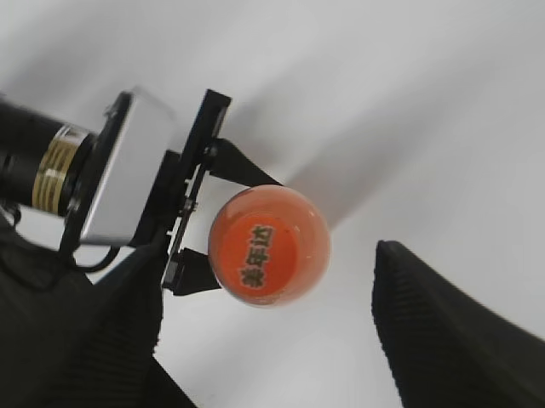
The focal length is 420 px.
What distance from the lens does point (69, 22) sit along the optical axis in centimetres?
43.1

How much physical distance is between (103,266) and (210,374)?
0.181 metres

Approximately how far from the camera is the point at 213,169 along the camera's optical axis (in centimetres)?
28.0

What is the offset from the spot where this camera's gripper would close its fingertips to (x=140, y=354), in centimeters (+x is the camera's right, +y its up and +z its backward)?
(-3.1, -1.4, 2.0)

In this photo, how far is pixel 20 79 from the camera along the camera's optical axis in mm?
430

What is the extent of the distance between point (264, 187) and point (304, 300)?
206 millimetres

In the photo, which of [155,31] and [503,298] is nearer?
[503,298]

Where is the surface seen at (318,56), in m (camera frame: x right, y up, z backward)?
(0.043, 0.128, -0.407)

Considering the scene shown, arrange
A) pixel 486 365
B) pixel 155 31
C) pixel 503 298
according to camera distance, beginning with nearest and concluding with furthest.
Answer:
pixel 486 365
pixel 503 298
pixel 155 31

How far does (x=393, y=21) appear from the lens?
40.4 cm

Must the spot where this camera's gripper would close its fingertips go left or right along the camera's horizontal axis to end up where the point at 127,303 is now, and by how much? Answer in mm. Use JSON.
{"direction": "left", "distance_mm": 31}

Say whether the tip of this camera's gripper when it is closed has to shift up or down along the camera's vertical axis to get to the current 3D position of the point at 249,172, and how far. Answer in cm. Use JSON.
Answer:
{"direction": "up", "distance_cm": 3.7}

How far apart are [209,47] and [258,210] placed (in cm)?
27.9

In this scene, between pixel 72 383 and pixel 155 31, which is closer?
pixel 72 383

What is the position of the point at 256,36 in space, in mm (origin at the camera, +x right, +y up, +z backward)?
(-18, 150, -414)

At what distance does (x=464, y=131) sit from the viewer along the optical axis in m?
0.390

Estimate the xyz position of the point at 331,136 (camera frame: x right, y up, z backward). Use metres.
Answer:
(0.055, 0.050, -0.400)

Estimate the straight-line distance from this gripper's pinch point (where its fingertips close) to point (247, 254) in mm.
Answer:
31

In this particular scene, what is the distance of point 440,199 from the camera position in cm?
38.6

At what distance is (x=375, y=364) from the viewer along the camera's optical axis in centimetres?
37.8

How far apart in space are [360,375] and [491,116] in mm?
265

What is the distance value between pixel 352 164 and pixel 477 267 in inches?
5.66

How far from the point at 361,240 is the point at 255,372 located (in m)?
0.157

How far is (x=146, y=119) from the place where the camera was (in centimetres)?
19.9

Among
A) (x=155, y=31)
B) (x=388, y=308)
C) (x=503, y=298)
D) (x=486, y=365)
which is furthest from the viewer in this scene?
(x=155, y=31)

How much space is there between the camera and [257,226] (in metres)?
0.153
